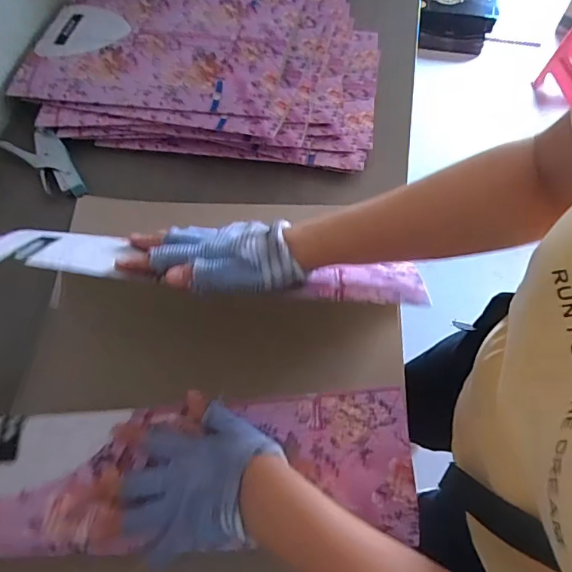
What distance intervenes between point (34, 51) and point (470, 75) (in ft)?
5.564

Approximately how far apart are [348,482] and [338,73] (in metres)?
0.590

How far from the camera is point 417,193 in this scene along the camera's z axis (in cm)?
38.9

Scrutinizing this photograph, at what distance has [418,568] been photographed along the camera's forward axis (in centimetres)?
31.0

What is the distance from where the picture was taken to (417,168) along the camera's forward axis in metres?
2.065

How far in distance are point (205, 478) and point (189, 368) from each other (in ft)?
1.134

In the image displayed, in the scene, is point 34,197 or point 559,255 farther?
point 34,197

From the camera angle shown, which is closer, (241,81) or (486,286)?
(486,286)

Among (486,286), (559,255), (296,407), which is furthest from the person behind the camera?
(486,286)

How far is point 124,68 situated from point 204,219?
264 mm

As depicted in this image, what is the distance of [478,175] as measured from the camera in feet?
1.244

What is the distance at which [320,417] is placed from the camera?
43.1cm

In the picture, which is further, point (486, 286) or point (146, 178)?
point (146, 178)

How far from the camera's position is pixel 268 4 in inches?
28.67

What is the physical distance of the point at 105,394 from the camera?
2.274 ft

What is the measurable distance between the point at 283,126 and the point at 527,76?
1729mm

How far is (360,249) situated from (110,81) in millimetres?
486

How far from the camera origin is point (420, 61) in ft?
5.857

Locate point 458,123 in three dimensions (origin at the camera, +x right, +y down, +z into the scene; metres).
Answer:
(0.765, -0.721, 2.013)

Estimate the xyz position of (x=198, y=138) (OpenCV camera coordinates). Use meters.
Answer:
(-0.121, -0.206, 0.655)

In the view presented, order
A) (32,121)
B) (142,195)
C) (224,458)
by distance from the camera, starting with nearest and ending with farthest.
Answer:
1. (224,458)
2. (142,195)
3. (32,121)

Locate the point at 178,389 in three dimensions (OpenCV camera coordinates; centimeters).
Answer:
(-15.8, 15.3, 71.7)

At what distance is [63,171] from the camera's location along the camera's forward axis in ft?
2.142
